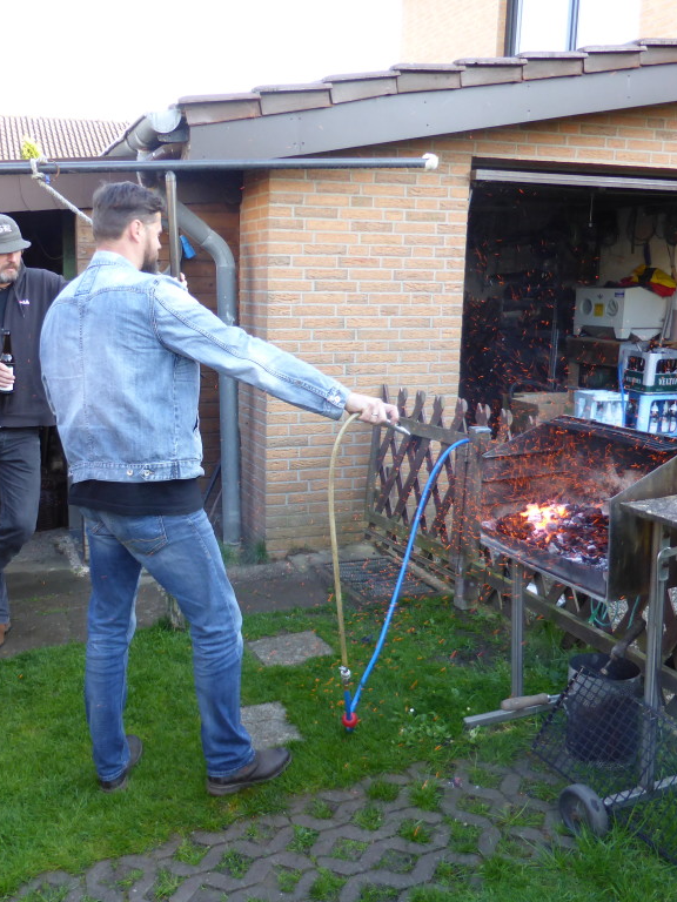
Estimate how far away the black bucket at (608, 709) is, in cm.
284.0
